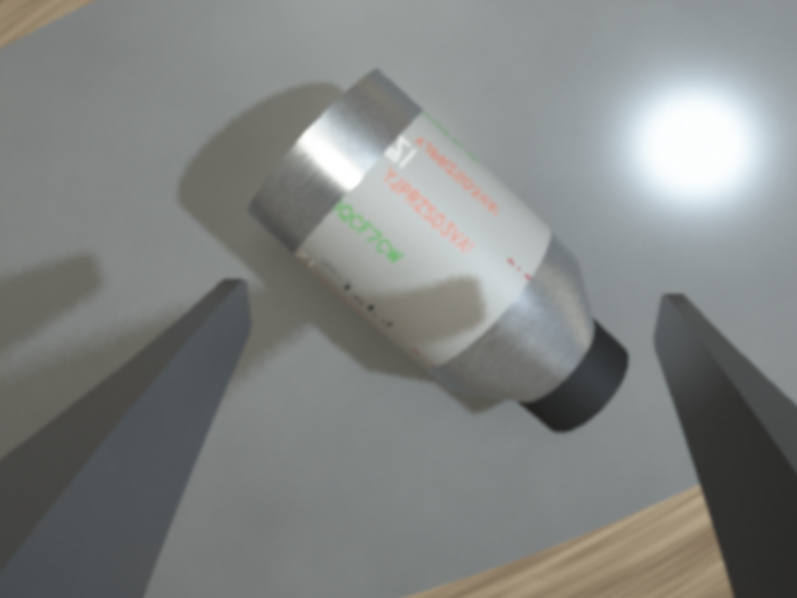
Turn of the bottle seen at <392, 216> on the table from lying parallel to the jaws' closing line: 41°
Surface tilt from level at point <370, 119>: 32°
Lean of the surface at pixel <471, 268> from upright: 81°
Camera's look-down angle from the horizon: 78°
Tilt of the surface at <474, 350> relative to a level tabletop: 25°
